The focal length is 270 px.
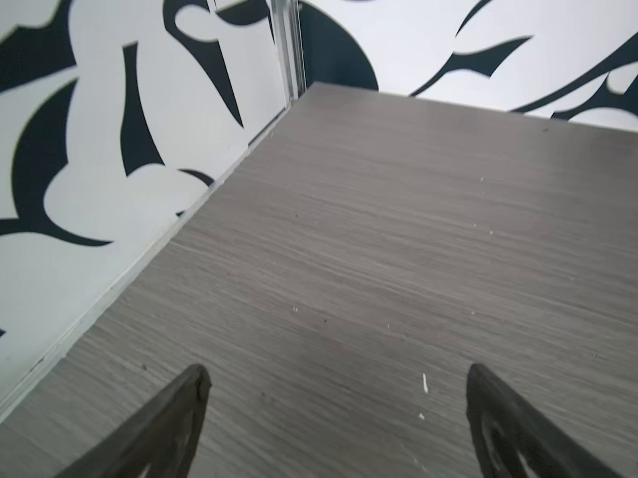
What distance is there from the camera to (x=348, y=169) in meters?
0.31

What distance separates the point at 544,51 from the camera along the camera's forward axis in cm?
32.9

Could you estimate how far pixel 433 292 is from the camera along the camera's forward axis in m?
0.21

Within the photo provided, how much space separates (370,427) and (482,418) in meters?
0.10

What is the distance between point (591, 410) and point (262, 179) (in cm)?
32.1

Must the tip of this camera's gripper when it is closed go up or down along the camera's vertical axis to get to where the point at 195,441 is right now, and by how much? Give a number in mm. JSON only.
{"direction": "down", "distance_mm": 18}

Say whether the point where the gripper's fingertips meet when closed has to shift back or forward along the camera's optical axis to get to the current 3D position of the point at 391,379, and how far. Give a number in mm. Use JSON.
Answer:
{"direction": "forward", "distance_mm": 81}

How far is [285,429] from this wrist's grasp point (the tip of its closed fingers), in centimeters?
9.6

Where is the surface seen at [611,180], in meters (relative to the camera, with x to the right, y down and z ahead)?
(0.320, -0.059, 0.269)

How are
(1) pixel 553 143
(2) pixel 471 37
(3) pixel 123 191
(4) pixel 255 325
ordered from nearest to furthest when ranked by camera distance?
(4) pixel 255 325 < (3) pixel 123 191 < (1) pixel 553 143 < (2) pixel 471 37

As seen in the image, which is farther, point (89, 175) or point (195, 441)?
point (89, 175)

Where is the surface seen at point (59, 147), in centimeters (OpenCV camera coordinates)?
(-21.4, -7.1, 23.1)

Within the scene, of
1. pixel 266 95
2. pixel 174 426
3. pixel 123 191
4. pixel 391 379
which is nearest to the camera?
pixel 174 426

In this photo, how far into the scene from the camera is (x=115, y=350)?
0.677 feet

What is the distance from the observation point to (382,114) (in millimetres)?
380

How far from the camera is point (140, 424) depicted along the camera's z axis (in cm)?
7.3

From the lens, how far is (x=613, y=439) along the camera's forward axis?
147 millimetres

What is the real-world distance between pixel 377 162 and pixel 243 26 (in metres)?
0.27

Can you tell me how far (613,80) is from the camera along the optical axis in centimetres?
31.8

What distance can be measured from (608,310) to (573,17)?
13.29 inches

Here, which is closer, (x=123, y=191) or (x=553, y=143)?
(x=123, y=191)

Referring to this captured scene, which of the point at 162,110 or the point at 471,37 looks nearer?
the point at 162,110

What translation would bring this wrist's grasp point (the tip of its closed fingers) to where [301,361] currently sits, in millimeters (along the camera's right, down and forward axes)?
(-16, 32, 93)

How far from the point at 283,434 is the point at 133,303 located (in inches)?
6.13

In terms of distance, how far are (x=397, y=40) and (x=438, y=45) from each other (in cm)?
6.2

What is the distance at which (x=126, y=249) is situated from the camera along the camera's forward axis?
30.6cm

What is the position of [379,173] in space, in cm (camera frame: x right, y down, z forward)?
(7.2, -7.2, 30.5)
